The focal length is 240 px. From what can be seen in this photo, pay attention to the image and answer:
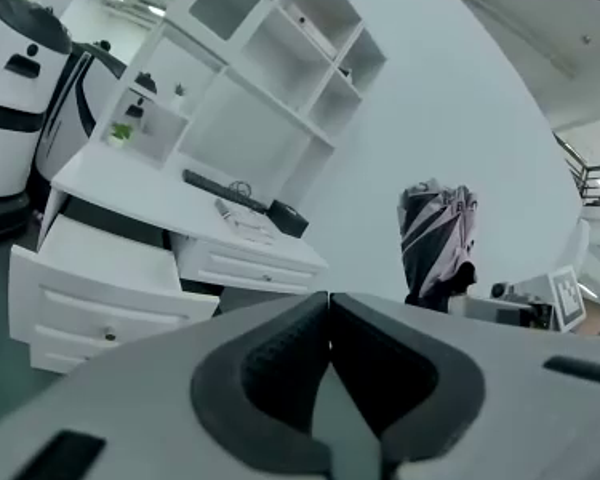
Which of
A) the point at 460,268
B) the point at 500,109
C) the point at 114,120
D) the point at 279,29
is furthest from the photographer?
the point at 500,109

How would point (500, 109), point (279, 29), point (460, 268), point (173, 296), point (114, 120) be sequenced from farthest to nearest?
point (500, 109), point (279, 29), point (114, 120), point (173, 296), point (460, 268)

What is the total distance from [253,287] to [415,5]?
2.083m

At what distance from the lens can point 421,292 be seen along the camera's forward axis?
8.64 inches

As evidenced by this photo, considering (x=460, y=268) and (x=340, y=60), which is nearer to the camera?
(x=460, y=268)

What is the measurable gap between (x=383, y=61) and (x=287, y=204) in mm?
1006

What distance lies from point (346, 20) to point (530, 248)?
1.883 metres

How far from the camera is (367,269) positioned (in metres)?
1.307

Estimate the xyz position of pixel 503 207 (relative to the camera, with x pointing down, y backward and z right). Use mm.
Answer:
(-144, -1246, 1298)

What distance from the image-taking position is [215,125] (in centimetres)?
140.0

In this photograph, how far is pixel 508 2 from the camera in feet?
6.736

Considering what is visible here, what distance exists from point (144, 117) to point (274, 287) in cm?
152.6

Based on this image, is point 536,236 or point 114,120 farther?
point 536,236

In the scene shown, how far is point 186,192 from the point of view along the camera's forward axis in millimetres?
874

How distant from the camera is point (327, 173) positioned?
1.247 meters

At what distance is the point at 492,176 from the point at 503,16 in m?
4.932

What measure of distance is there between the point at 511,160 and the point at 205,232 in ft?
5.944

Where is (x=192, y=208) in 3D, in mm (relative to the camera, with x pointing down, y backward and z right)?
(-94, -789, -364)

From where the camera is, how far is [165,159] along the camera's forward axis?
82.5cm

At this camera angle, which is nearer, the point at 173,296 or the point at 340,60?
the point at 173,296

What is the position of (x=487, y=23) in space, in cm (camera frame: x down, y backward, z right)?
(-397.0, -259.5, 363.3)

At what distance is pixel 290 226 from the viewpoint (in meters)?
1.180

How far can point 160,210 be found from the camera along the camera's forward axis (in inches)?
25.33
